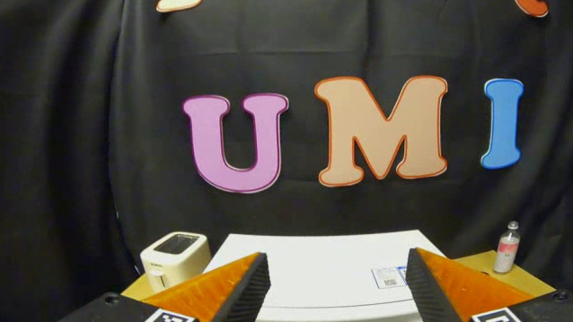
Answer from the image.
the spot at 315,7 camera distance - 677 mm
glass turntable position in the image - No glass turntable visible
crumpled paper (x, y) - No crumpled paper in view
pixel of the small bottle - 507,246
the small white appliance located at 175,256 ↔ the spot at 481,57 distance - 966 mm
